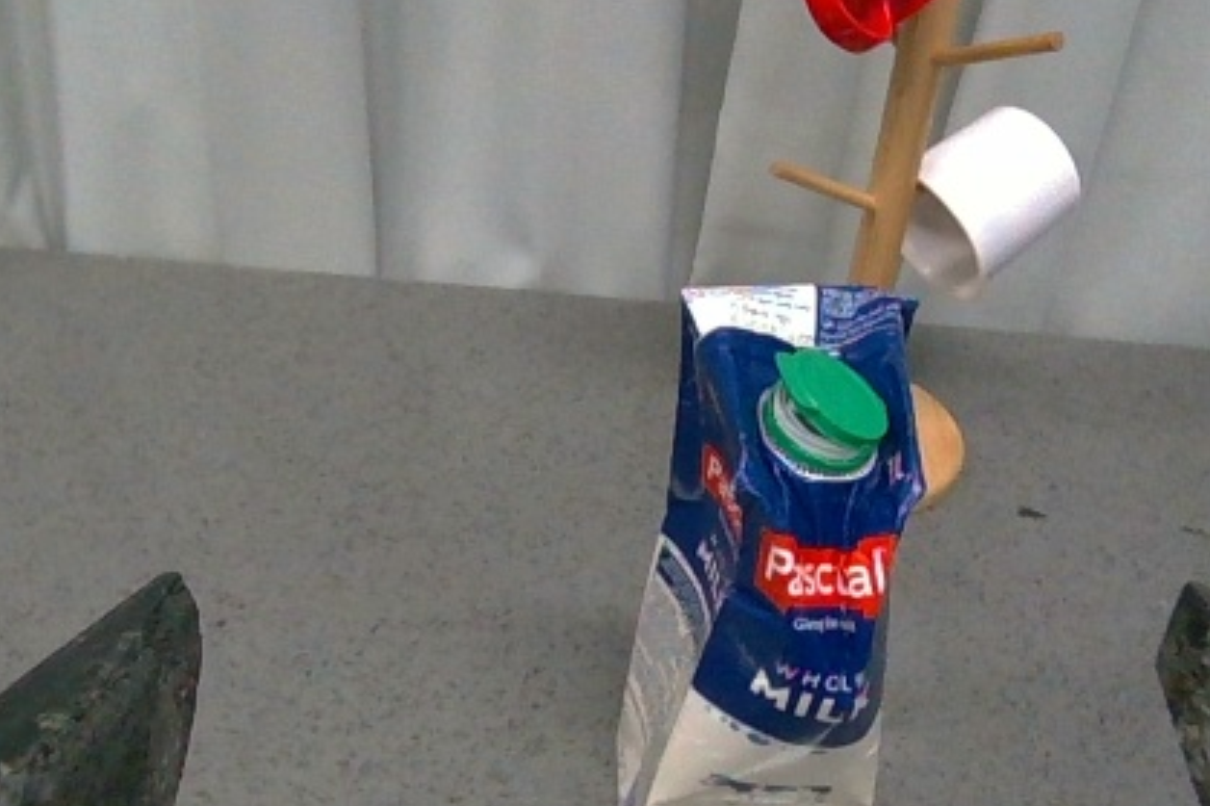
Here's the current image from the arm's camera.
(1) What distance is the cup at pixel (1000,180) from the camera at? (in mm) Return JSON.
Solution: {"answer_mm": 522}
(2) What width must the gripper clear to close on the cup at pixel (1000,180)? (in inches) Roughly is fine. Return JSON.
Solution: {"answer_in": 3}
